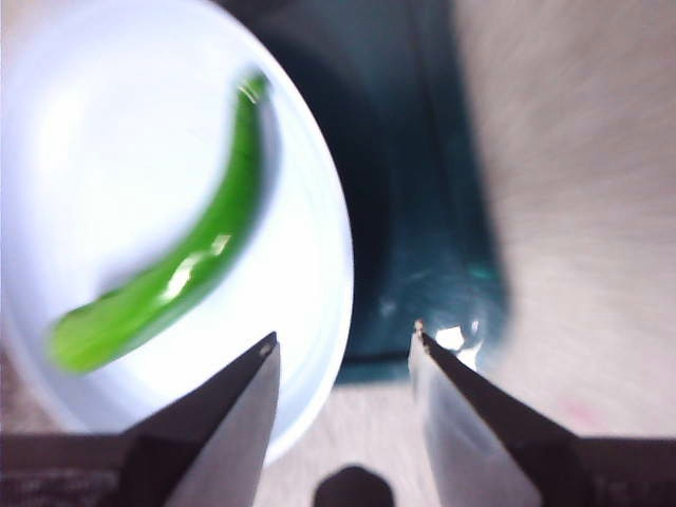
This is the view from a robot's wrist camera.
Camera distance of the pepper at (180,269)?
It's about 19.0 cm away.

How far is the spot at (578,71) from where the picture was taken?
I'd say 14.5 cm.

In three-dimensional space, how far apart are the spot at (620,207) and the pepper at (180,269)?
My estimate is 15.8 cm.

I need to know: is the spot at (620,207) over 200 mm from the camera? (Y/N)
N.

